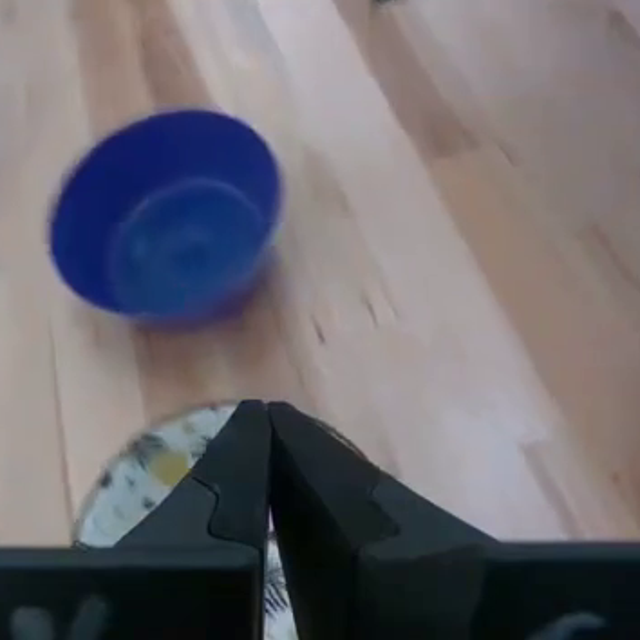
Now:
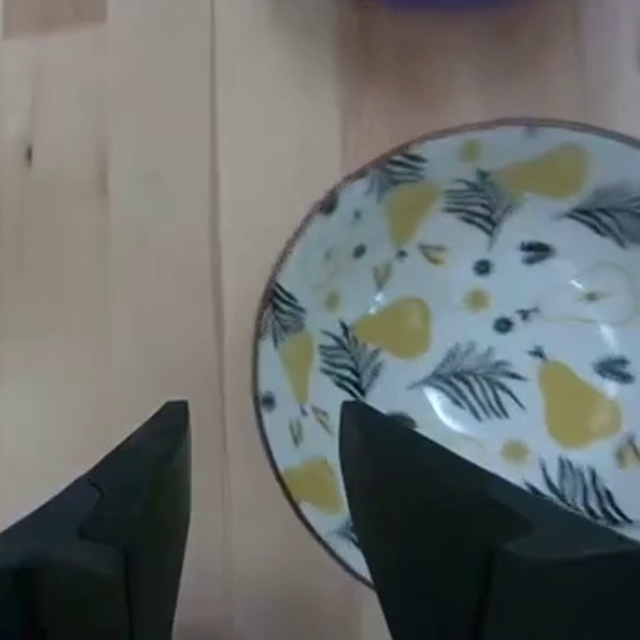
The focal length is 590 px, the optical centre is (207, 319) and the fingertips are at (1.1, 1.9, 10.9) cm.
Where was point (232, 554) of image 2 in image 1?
out of view
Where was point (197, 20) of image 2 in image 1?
[43, 361]
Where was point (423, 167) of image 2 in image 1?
[164, 443]
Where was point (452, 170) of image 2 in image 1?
[186, 440]
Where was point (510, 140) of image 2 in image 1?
[209, 414]
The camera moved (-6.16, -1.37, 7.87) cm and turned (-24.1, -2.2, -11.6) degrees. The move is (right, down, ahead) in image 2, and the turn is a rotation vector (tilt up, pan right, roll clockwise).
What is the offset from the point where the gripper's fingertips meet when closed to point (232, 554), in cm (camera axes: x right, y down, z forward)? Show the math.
Match in image 1: out of view, so can't triangulate
Depth by eye ~ 19.8 cm
Right of the camera = (x - centre x) * depth / focal length = (232 - 207) * 19.8 / 590 = 0.8 cm
Down from the camera = (y - centre y) * depth / focal length = (554 - 319) * 19.8 / 590 = 7.9 cm
Offset = (right, down, depth) - fingertips = (0.8, 7.9, 19.8) - (1.1, 1.9, 10.9) = (-0.3, 6.0, 8.9) cm
Is that point where the fingertips would close? no
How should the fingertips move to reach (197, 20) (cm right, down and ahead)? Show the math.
Match in image 1: (43, 361)
Lens distortion: small
With the camera's turn undone = (43, 361) rotated by (24.1, 2.2, 11.6) degrees = (77, 71)
Parallax in x = 77 - 197 = -120 px
Pixels from centre = 77 - 207 = -130 px
Depth = (focal length * move right - pixels from centre * move ahead) / parallax = (590 * (-6.16) - (-130) * 7.87) / (-120) = (-3634.4 - (-1023.1)) / (-120) = -2611.3 / (-120) = 21.8 cm
Right of the camera = (x - centre x) * depth / focal length = (197 - 207) * 21.8 / 590 = -0.4 cm
Down from the camera = (y - centre y) * depth / focal length = (20 - 319) * 21.8 / 590 = -11.0 cm
Offset = (right, down, depth) - fingertips = (-0.4, -11.0, 21.8) - (1.1, 1.9, 10.9) = (-1.5, -12.9, 10.9) cm
Is that point where the fingertips would close? no
